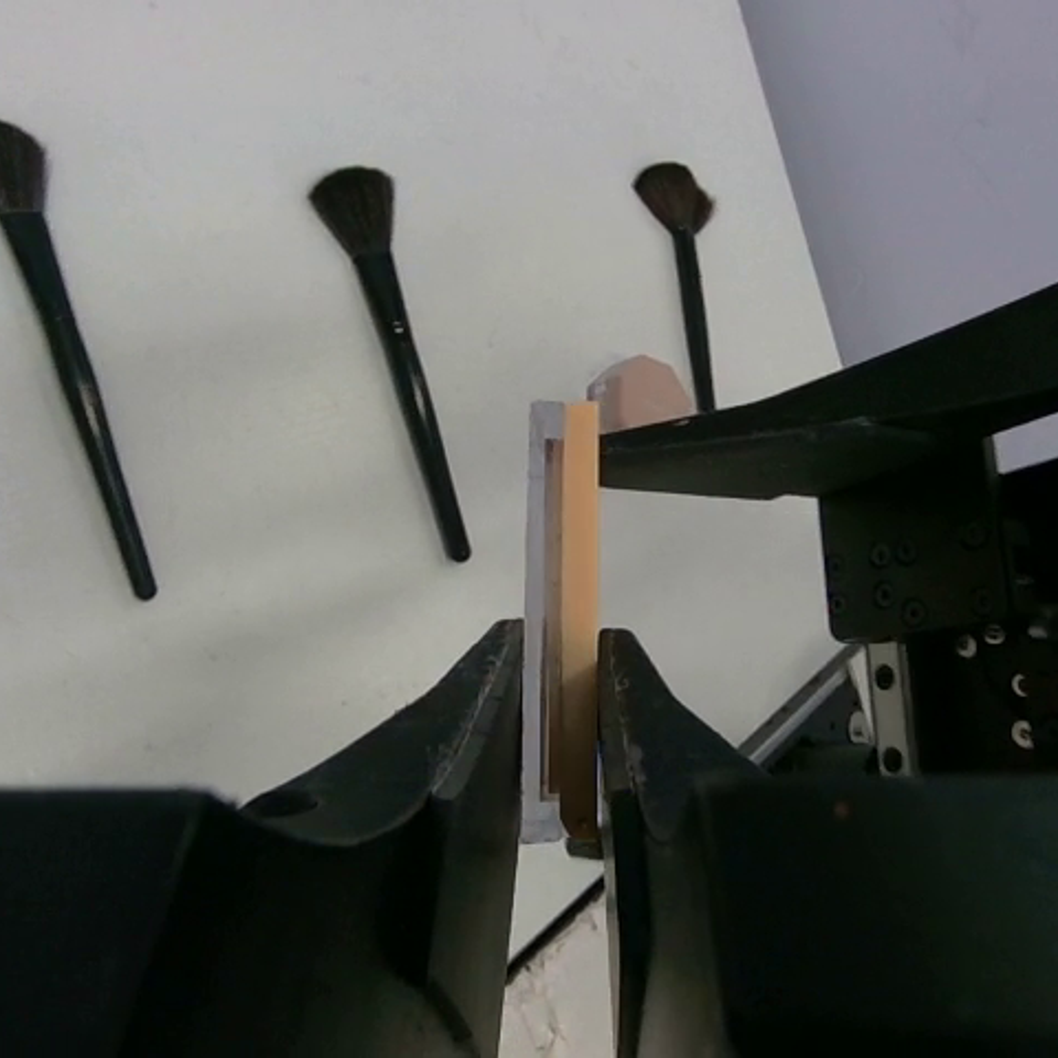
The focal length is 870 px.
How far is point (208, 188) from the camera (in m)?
0.353
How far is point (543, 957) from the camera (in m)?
0.425
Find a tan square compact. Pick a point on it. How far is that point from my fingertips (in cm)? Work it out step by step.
Where the fingertips would meet: at (565, 641), depth ≈ 14.9 cm
Tan square compact: at (569, 598), depth ≈ 12.8 cm
Forward = object depth - fingertip depth = 12.8 - 14.9 = -2.1 cm
Right of the fingertips ≈ 0.1 cm
Down from the fingertips ≈ -0.9 cm
Straight-line distance = √(forward² + right² + down²) = √((-2.1)² + 0.1² + (-0.9)²) = 2.3 cm
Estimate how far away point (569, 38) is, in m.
0.536
